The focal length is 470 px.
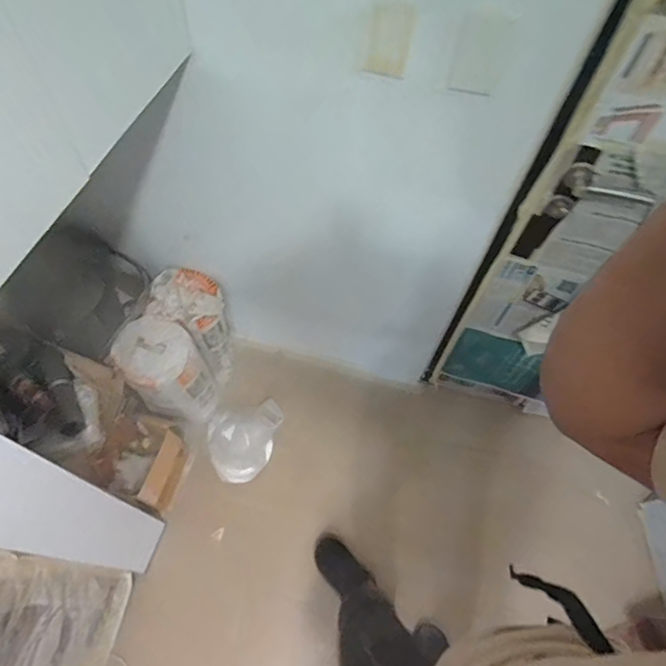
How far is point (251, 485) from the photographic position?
1.572 meters

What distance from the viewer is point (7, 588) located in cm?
84.2

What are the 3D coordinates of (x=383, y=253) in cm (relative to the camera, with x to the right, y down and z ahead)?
(15.8, -25.2, 146.8)

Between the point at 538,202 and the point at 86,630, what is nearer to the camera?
the point at 538,202

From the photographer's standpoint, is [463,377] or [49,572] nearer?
[49,572]

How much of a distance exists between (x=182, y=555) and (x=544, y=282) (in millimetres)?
1341

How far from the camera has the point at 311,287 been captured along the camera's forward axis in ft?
5.461

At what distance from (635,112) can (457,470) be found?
4.146 feet

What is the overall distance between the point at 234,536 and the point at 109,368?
2.204 ft

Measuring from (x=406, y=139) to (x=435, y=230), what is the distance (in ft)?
1.038

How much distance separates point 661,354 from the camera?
19.6 cm

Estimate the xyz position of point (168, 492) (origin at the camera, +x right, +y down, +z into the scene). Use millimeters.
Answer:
(-539, 521, 1527)

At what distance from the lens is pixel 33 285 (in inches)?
53.92

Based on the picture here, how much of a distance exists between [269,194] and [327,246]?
0.249 metres

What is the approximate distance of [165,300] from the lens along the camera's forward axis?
1.539 meters

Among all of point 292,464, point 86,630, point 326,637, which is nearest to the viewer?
point 86,630

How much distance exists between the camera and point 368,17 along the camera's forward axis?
2.613ft

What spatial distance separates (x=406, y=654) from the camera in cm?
121.7

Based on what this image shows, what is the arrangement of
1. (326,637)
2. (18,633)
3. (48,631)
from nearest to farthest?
(18,633) → (48,631) → (326,637)

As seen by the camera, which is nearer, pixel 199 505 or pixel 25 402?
pixel 25 402

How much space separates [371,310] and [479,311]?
418mm

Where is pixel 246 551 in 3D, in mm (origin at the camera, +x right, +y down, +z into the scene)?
(-279, 708, 1510)

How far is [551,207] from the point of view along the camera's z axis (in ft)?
3.186
